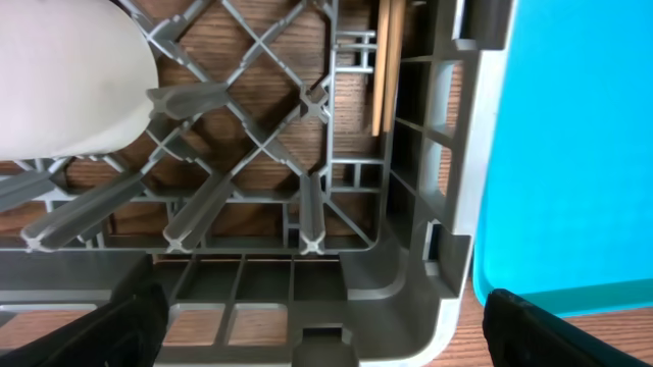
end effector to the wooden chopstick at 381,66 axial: 114 millimeters
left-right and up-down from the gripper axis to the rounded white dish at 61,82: Left 87 millimeters, up 55 millimeters
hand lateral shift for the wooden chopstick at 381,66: Right 29 millimeters
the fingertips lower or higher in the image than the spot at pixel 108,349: Higher
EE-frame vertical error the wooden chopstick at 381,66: Up 51 millimeters
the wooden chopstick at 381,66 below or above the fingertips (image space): Above
